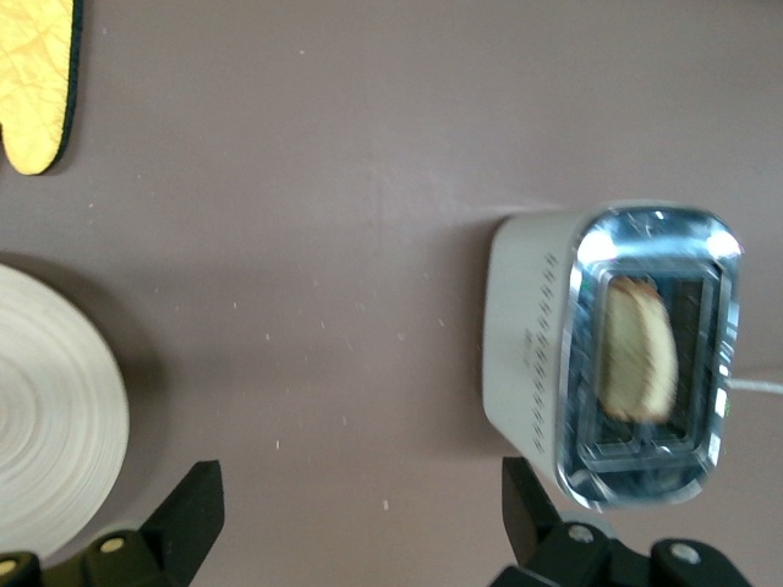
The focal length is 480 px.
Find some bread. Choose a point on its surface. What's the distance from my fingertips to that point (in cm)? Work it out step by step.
Where the fingertips would meet: at (363, 467), depth ≈ 16.4 cm
Bread: at (638, 388), depth ≈ 34.5 cm
Forward = object depth − fingertip depth = 34.5 − 16.4 = 18.1 cm
Right of the fingertips ≈ 18.9 cm
Down from the fingertips ≈ 0.8 cm
Total distance = √(forward² + right² + down²) = √(18.1² + 18.9² + 0.8²) = 26.2 cm
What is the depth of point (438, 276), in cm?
51.8
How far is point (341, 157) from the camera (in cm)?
48.1
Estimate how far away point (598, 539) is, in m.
0.102
